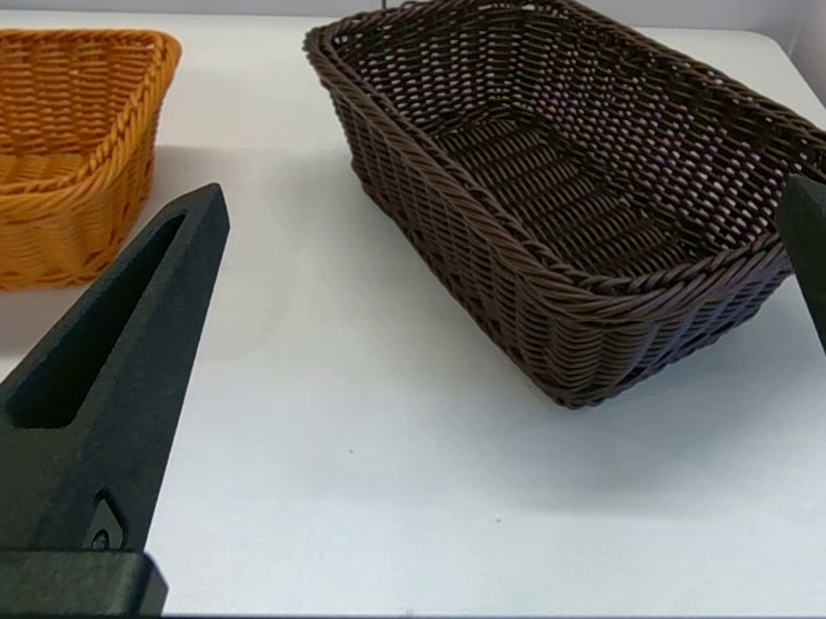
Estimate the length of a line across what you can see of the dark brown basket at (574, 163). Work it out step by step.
True span ~ 18.9 cm
Edges: (428, 263), (671, 50)
Span in the image = sqrt((671 - 428)**2 + (263 - 50)**2) = 323 px
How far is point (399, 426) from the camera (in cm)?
32.1
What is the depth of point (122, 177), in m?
0.376
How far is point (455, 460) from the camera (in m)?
0.306
